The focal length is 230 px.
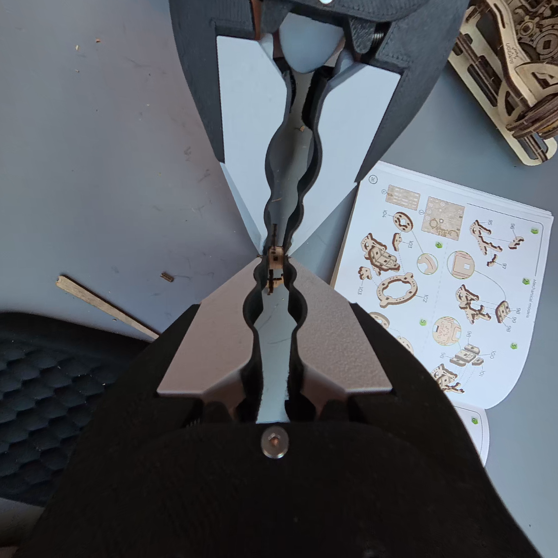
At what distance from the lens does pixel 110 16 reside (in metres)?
0.161

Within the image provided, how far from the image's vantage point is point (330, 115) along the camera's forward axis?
9.2cm

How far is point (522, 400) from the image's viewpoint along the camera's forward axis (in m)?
0.180

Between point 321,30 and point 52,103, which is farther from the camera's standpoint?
point 52,103

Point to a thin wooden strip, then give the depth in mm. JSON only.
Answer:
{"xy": [105, 305], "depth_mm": 170}

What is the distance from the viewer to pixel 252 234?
0.463 feet

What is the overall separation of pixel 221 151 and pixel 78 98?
0.149 metres

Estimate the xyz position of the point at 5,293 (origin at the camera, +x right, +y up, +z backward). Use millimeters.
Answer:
(-201, -11, -171)

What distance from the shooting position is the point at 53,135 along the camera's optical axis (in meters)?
0.165

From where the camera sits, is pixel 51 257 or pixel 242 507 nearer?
pixel 242 507

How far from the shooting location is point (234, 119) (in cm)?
9.3

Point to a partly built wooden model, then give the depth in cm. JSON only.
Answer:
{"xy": [513, 75], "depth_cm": 13.0}

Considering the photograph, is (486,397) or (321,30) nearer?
(321,30)

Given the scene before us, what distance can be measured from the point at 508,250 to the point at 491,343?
0.222 feet

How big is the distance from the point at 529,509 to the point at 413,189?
26.6cm

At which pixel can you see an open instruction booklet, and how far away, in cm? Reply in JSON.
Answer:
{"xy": [452, 286], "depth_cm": 16.3}

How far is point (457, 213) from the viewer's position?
16.8 cm

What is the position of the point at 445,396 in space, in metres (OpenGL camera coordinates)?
(0.045, -0.032, -0.063)

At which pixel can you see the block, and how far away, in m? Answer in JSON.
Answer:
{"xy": [275, 256], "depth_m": 0.150}

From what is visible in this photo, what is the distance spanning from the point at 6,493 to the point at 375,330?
0.875 feet

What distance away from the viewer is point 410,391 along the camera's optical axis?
2.51 inches
